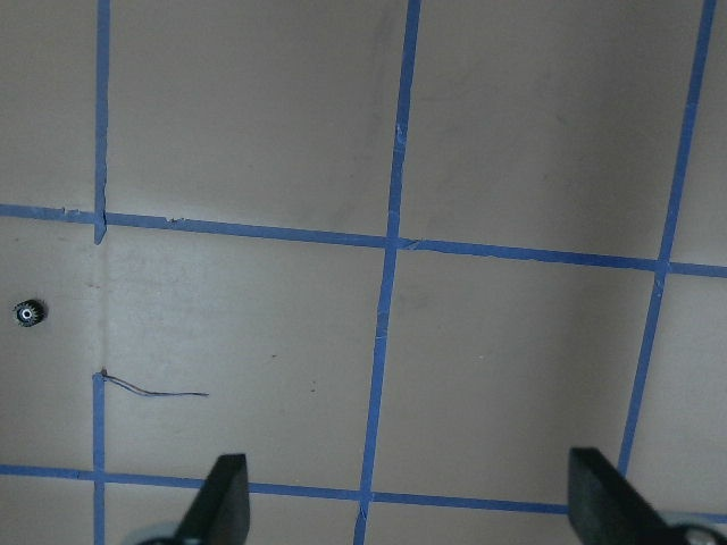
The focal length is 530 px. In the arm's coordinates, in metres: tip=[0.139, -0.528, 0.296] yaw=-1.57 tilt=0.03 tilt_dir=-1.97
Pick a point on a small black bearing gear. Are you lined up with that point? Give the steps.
Small black bearing gear: pixel (28, 311)
Where the gripper would land: (373, 301)
Offset right in the picture ≈ -0.293 m
Offset up in the picture ≈ 0.001 m
Picture right, in the arm's axes = (cos(yaw), sin(yaw)) = (cos(-1.57), sin(-1.57)) = (0.001, -1.000)
Picture up, in the arm's axes = (-sin(yaw), cos(yaw)) = (1.000, 0.001)
Move = offset right × picture right + offset up × picture up = -0.293 × (0.001, -1.000) + 0.001 × (1.000, 0.001) = (0.001, 0.293) m
New position = tip + move = (0.139, -0.528) + (0.001, 0.293) = (0.140, -0.235) m
Distance to move = √(0.001² + 0.293²) = 0.293 m
Lined up (within 0.02 m)? 0.293 ≥ 0.02, so no
